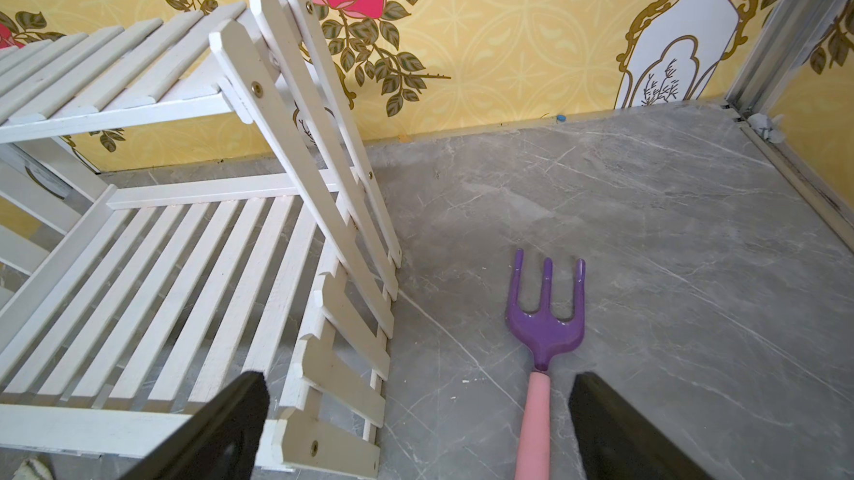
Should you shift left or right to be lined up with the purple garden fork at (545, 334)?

Pretty sure it's right.

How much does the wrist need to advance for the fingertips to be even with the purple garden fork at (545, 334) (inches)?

6.5 inches.

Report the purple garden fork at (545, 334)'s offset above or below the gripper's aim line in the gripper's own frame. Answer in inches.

It's 6.1 inches down in the gripper's frame.

